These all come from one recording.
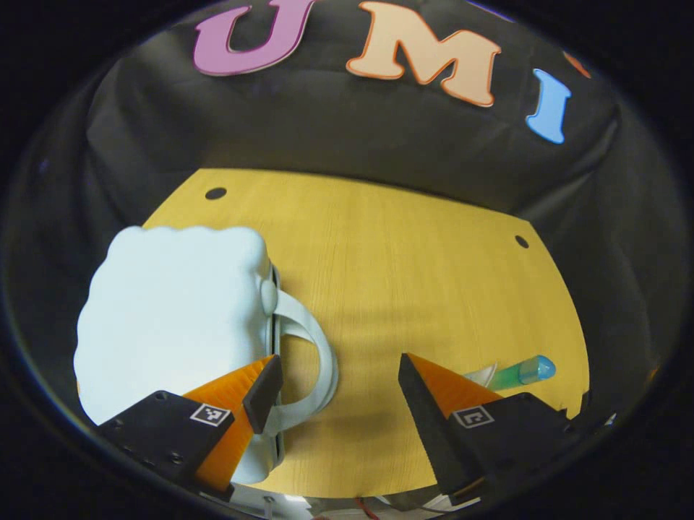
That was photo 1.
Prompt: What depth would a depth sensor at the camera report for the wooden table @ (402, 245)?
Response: About 46.4 centimeters

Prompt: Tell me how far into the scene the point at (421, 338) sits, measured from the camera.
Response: About 33.2 centimeters

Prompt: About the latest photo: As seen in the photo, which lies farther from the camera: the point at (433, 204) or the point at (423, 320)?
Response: The point at (433, 204)

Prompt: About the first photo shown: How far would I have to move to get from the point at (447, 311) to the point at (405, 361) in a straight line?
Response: About 27.2 centimeters

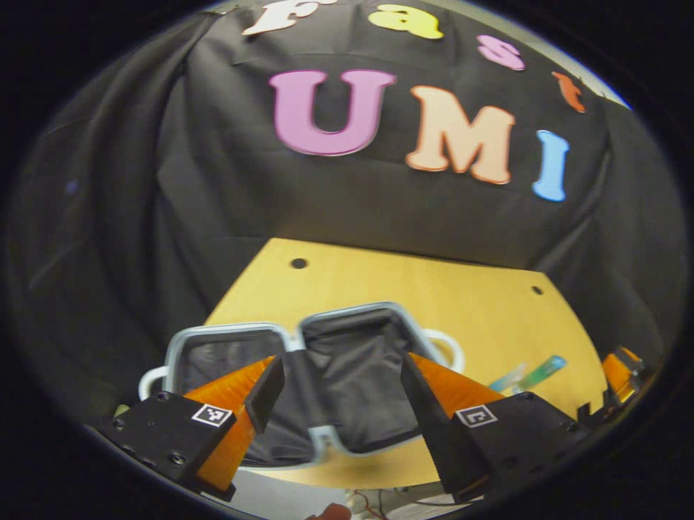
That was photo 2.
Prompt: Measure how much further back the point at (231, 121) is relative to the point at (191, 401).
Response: About 44.4 centimeters

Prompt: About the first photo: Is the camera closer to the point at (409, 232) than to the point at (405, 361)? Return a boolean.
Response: False

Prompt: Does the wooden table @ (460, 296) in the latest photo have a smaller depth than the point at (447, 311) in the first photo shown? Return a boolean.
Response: False

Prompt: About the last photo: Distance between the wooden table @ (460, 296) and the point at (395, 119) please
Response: About 57.4 centimeters

